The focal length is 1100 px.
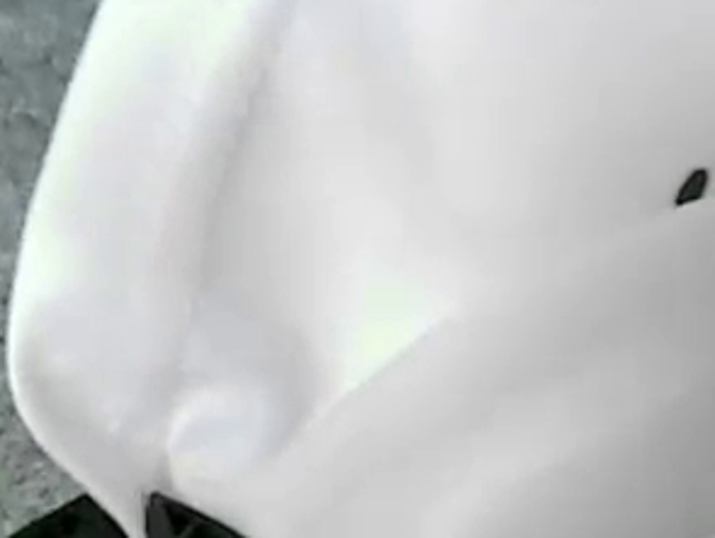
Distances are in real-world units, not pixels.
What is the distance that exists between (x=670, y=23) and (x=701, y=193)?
20 mm

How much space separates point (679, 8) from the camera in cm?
13.5

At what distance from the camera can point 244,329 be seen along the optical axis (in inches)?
5.49

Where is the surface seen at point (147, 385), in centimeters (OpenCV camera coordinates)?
(-2.7, 1.5, 13.8)

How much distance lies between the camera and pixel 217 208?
0.446 feet

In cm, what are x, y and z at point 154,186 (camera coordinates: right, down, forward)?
(-2.4, -1.0, 13.3)

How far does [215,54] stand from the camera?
0.428ft

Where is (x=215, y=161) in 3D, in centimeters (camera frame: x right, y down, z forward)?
(-1.7, -1.3, 13.4)

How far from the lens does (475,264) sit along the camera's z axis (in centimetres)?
13.9

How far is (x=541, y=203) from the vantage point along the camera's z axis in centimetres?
13.8

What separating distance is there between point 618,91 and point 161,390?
6.5cm

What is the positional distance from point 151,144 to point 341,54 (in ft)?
0.08

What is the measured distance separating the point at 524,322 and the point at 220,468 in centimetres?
4.2

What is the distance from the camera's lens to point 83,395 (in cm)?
13.6

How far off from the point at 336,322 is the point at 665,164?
0.04 m

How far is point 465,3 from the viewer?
0.13 metres

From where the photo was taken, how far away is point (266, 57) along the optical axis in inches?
5.19

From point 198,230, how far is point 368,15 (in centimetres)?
3.2
